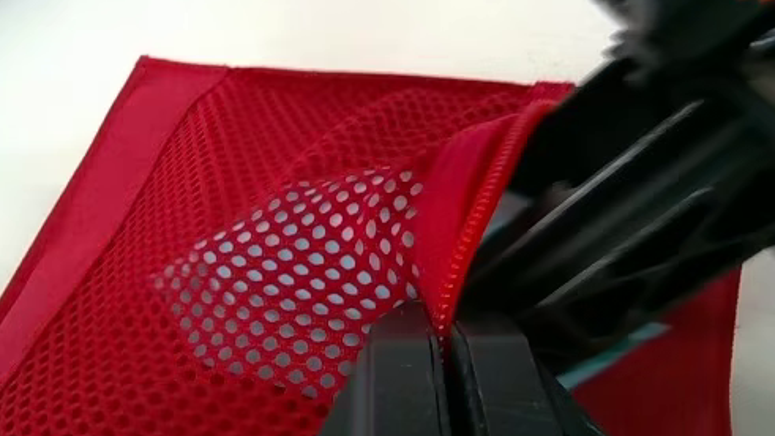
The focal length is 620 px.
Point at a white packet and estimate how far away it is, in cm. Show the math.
Pixel: (297, 289)
Edge pixels: (200, 361), (412, 224)
Apparent size = √((412 − 200)² + (361 − 224)²) = 252 px
Physical size ≈ 5.2 cm
Distance = focal length × physical size / apparent size = 620 × 5.2 / 252 = 12.8 cm
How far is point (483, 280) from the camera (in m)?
0.101
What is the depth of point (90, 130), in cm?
23.4
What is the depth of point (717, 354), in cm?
13.3
